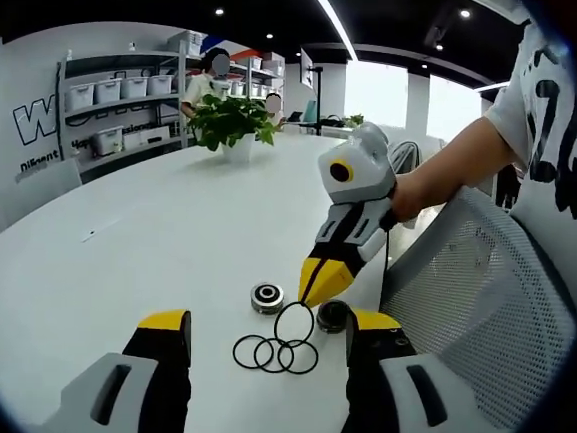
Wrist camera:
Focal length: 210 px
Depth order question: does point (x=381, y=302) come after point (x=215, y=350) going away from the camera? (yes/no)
yes
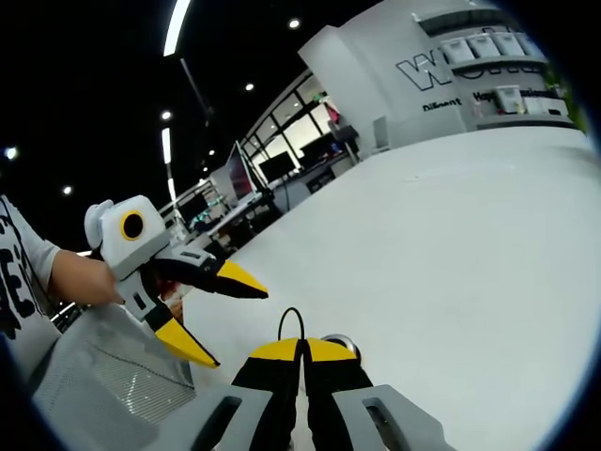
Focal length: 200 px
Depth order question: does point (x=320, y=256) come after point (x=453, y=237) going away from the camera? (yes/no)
yes
